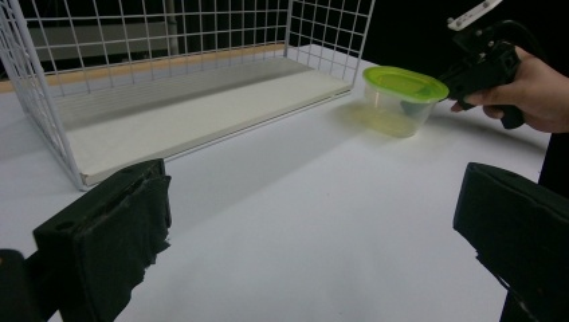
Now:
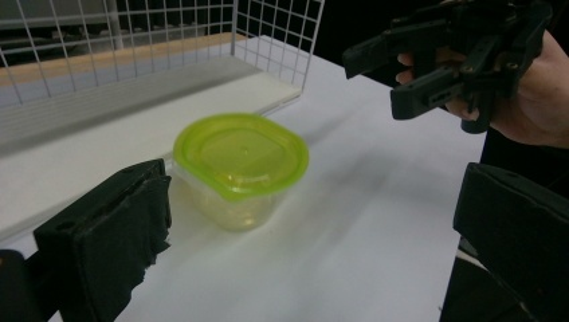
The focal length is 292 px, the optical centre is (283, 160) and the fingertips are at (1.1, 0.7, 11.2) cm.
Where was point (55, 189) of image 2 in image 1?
[140, 147]
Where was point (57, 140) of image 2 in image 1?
[141, 113]
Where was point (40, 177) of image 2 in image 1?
[129, 138]
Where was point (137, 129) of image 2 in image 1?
[205, 109]
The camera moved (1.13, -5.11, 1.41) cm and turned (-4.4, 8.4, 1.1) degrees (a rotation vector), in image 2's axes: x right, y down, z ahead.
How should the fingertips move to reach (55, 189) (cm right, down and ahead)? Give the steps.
Same point in image 1: (140, 147)
Lens distortion: small
With the camera's turn undone = (140, 147) rotated by (4.4, -8.4, -1.1) degrees = (81, 126)
Disparity in y = 126 - 189 = -63 px
Pixels from centre = 126 - 160 = -34 px
Depth = (focal length * move down - pixels from centre * move ahead) / disparity = (292 * (-5.11) - (-34) * 1.41) / (-63) = (-1492.12 - (-47.94)) / (-63) = -1444.18 / (-63) = 22.9 cm
Right of the camera ~ -18.1 cm
Down from the camera ~ 2.3 cm
From the fingertips = (right, down, depth) - fingertips = (-18.1, 2.3, 22.9) - (1.1, 0.7, 11.2) = (-19.2, 1.6, 11.7) cm
Between the fingers? no
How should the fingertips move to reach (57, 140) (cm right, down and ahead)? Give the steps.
Same point in image 1: (141, 113)
Lens distortion: small
With the camera's turn undone = (141, 113) rotated by (4.4, -8.4, -1.1) degrees = (79, 88)
Disparity in y = 88 - 140 = -52 px
Pixels from centre = 88 - 160 = -72 px
Depth = (focal length * move down - pixels from centre * move ahead) / disparity = (292 * (-5.11) - (-72) * 1.41) / (-52) = (-1492.12 - (-101.52)) / (-52) = -1390.6 / (-52) = 26.7 cm
Right of the camera ~ -21.0 cm
Down from the camera ~ -1.9 cm
From the fingertips = (right, down, depth) - fingertips = (-21.0, -1.9, 26.7) - (1.1, 0.7, 11.2) = (-22.1, -2.6, 15.5) cm
Between the fingers? no
